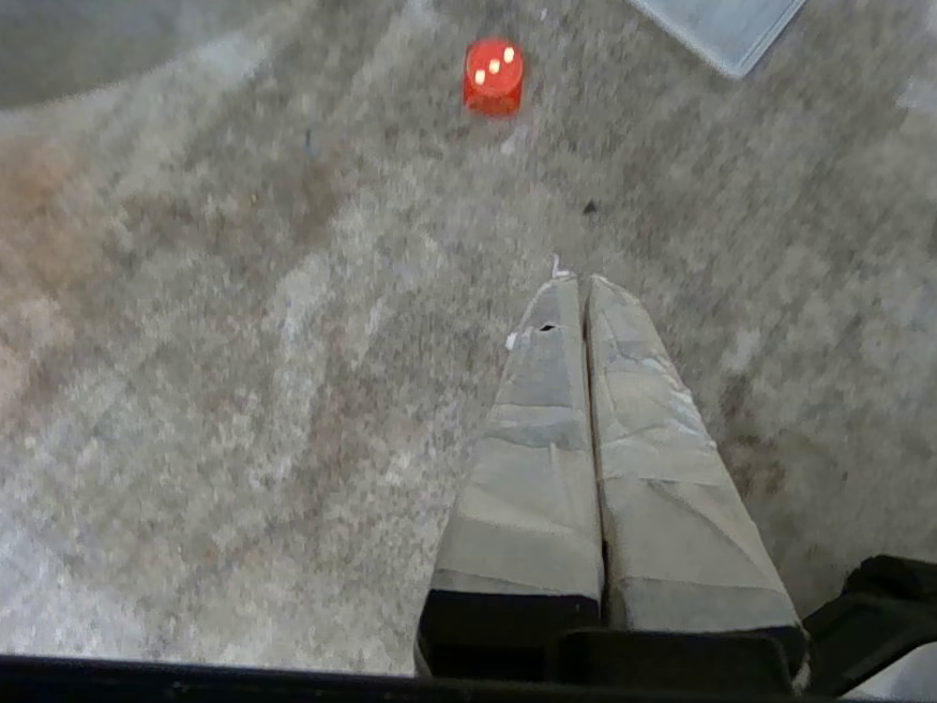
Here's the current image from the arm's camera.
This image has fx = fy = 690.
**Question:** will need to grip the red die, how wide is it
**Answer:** 4.7 cm

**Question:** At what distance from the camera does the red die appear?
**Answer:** 55.3 cm

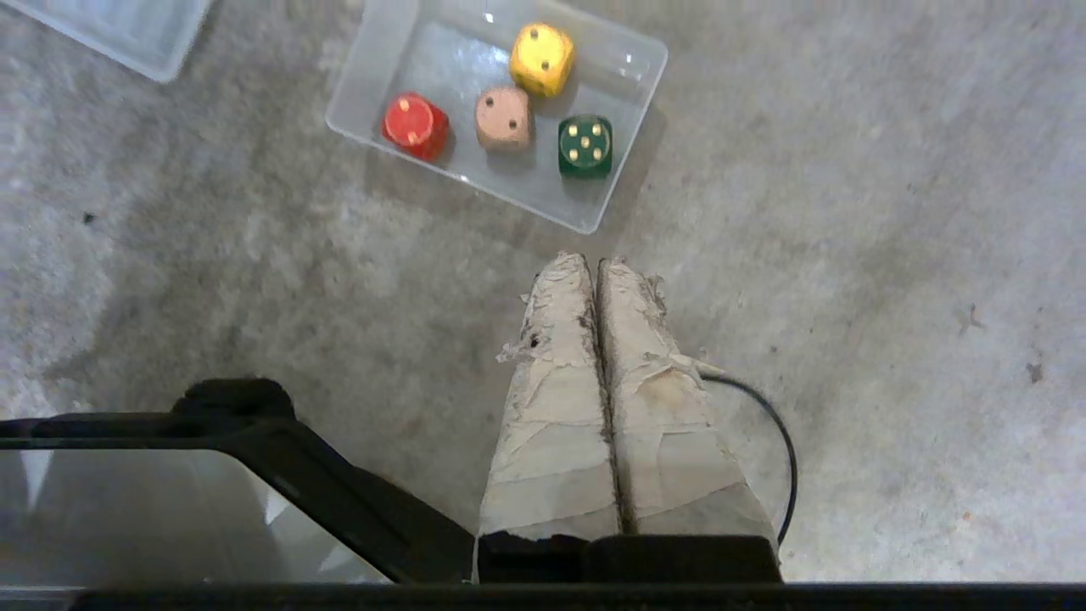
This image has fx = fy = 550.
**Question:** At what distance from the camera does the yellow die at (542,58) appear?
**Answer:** 49.3 cm

